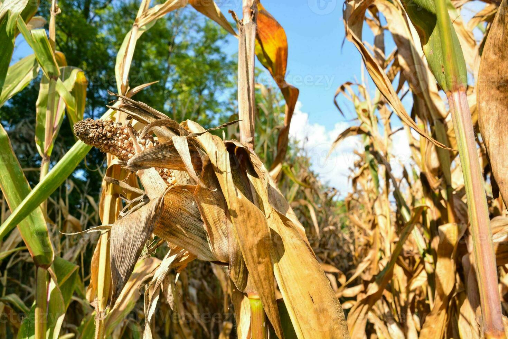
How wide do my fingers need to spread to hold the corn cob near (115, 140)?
Approx. 0.045 meters

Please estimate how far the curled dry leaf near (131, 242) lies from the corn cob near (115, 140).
Approx. 0.145 meters

